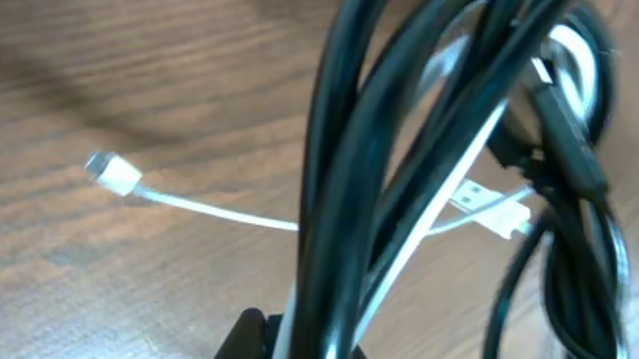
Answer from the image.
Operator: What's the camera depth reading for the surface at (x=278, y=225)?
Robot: The camera is 29.1 cm from the surface at (x=278, y=225).
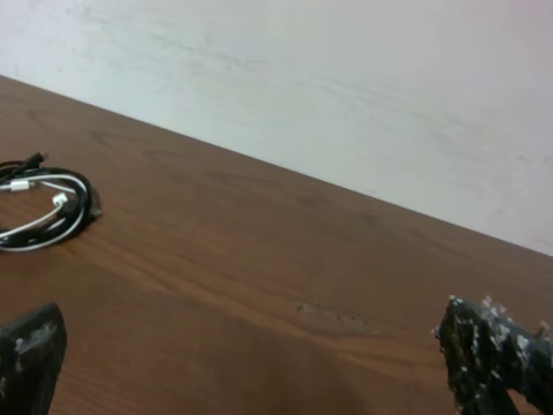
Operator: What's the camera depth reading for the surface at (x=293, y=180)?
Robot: The camera is 59.0 cm from the surface at (x=293, y=180).
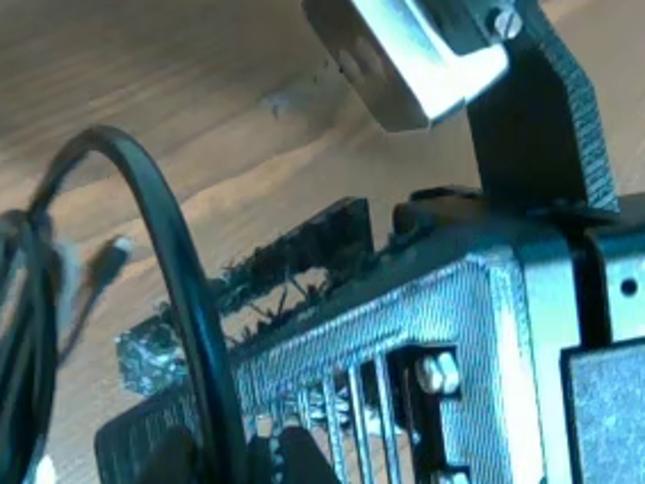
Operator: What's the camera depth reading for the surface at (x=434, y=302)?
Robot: The camera is 12.7 cm from the surface at (x=434, y=302).
